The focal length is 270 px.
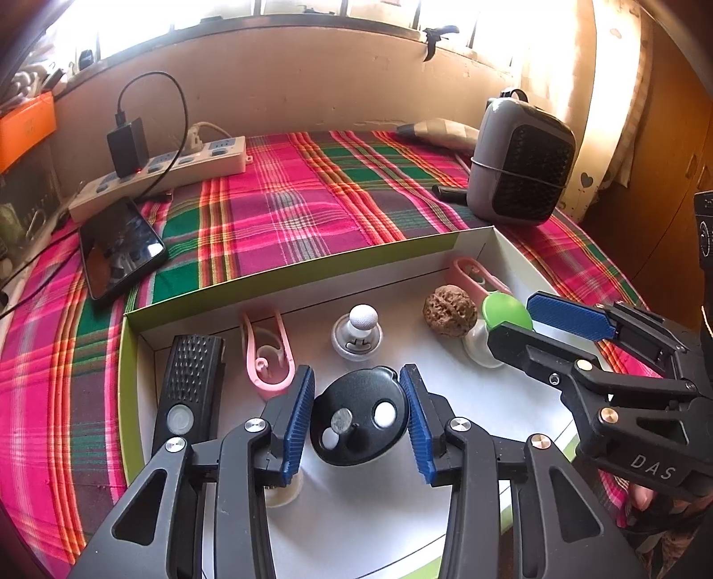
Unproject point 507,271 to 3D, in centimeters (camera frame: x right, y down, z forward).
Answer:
(11.1, -2.3, 18.0)

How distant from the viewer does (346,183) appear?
269 millimetres

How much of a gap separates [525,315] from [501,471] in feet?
0.326

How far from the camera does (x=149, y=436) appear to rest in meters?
0.086

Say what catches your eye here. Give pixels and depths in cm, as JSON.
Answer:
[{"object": "black disc", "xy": [360, 419], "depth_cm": 9.8}, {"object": "box", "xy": [290, 279], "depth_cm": 13.7}]

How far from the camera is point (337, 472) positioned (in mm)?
104

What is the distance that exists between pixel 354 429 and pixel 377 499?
0.132 ft

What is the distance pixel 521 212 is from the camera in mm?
235

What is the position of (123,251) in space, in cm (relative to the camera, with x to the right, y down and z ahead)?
(-19.0, -4.2, 16.1)

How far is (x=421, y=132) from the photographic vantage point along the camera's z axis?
37.5cm

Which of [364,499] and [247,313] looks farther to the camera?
[247,313]

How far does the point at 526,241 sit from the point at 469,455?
25.9 cm

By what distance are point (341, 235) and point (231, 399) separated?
141mm

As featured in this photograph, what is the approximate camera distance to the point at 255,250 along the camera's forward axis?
185 mm

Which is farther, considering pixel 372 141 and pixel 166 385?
pixel 372 141

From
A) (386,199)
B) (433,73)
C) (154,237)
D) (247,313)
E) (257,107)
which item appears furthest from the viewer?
(433,73)

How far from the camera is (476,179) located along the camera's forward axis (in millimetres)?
226

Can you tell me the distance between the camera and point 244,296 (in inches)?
5.14
